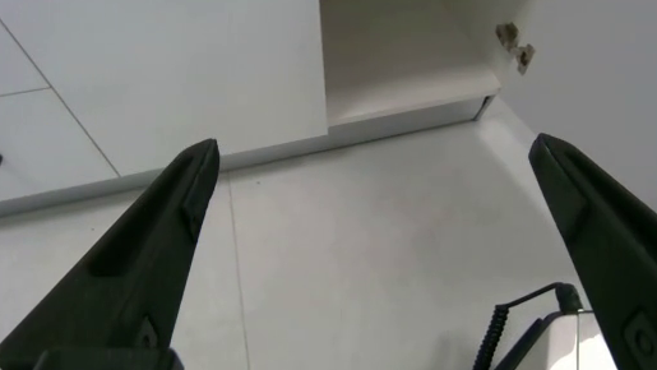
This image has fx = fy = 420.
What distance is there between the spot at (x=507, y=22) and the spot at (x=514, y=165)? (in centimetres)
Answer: About 29.2 cm
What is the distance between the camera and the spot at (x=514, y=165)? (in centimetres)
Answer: About 86.8 cm
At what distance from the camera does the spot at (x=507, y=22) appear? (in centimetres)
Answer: About 75.8 cm
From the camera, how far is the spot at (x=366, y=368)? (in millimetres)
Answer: About 654 mm
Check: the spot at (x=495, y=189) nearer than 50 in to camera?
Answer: Yes
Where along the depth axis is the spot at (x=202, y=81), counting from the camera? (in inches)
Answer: About 24.9 in
